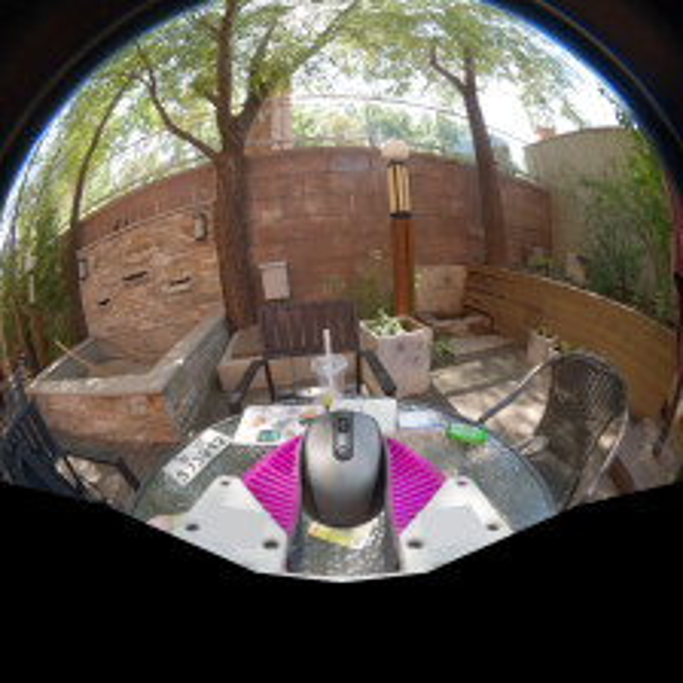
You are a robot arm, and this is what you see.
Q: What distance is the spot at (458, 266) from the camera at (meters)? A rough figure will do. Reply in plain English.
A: Relative to the camera, the spot at (458, 266) sits at a depth of 3.44 meters.
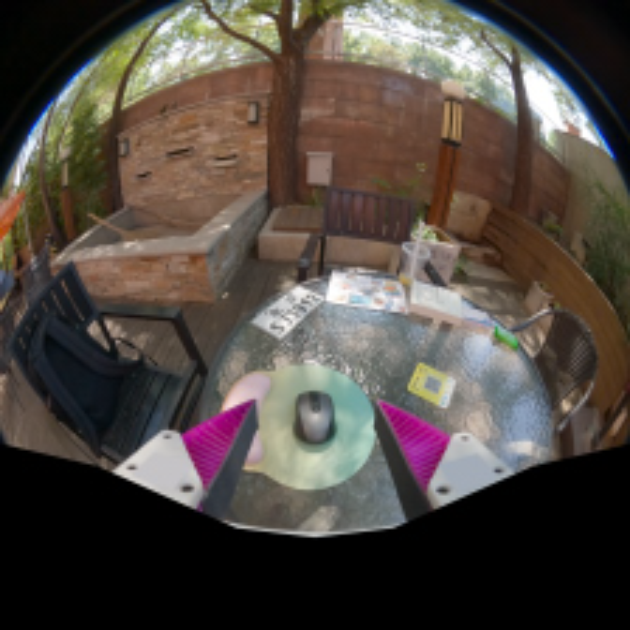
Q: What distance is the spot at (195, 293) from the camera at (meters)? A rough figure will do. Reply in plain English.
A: Relative to the camera, the spot at (195, 293) sits at a depth of 1.71 meters.
